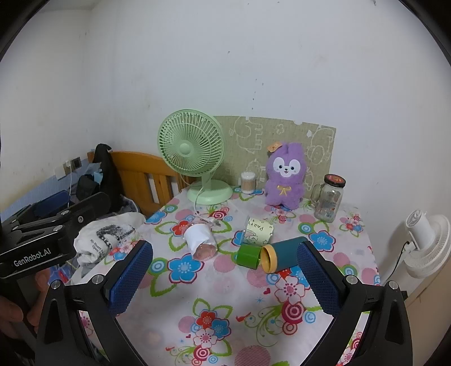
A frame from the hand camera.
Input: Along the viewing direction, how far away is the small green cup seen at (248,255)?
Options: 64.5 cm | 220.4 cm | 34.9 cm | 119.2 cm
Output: 34.9 cm
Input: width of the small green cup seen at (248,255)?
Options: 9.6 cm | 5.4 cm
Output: 5.4 cm
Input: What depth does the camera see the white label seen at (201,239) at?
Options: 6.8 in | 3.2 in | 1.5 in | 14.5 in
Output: 14.5 in
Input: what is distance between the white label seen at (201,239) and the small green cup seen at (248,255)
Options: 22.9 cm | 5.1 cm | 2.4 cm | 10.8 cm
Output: 10.8 cm
